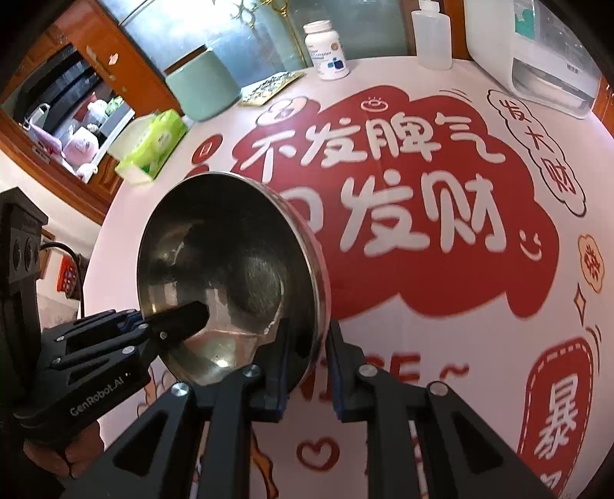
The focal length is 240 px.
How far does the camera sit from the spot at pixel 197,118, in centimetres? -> In camera coordinates, the spot at pixel 197,118 has a depth of 33.2 cm.
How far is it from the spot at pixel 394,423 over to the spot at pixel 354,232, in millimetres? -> The distance separating the spot at pixel 394,423 and the spot at pixel 354,232 is roughly 139 mm.
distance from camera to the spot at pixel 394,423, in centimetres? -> Measured from the camera, the spot at pixel 394,423 is 5.0 cm away.
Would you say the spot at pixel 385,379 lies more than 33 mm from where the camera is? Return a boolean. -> true
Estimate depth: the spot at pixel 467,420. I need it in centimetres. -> The spot at pixel 467,420 appears at a camera distance of 4.6 cm.
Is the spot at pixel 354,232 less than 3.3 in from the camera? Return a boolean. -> false
